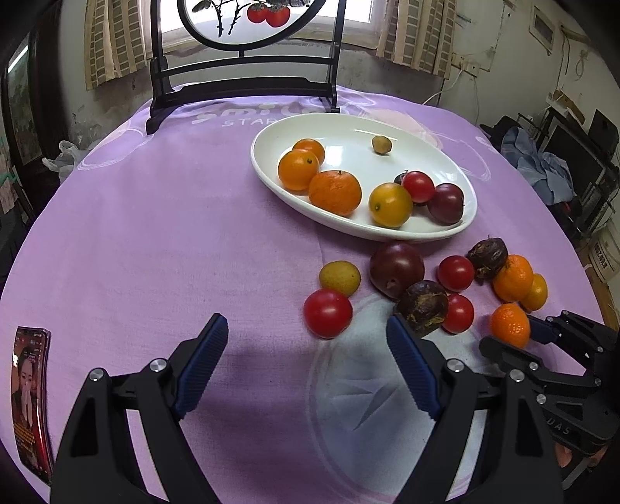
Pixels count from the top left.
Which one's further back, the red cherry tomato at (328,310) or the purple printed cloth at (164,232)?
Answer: The purple printed cloth.
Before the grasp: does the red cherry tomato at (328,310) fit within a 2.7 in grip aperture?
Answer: Yes.
